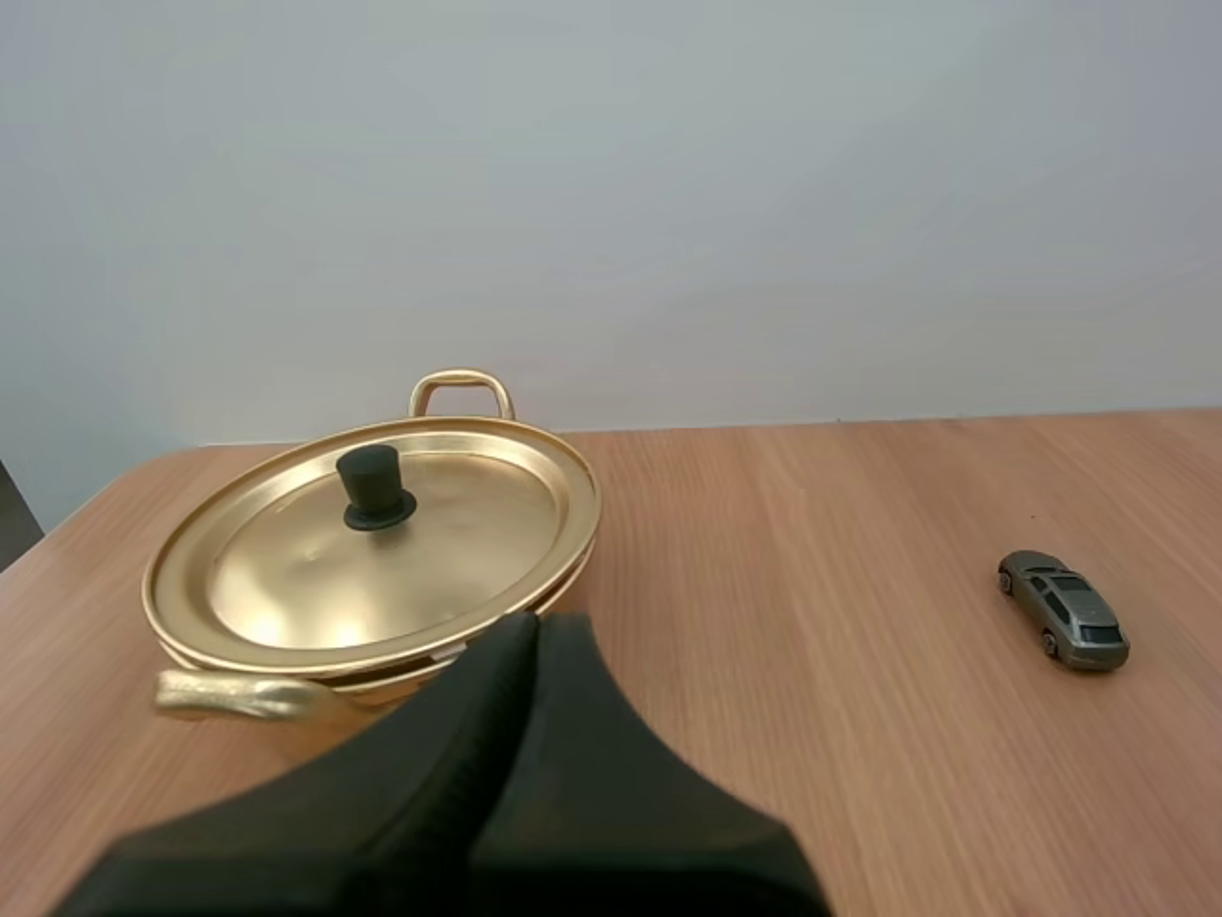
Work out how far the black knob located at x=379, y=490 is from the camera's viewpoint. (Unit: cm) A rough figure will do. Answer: 27 centimetres.
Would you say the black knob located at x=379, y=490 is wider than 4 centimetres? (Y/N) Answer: N.
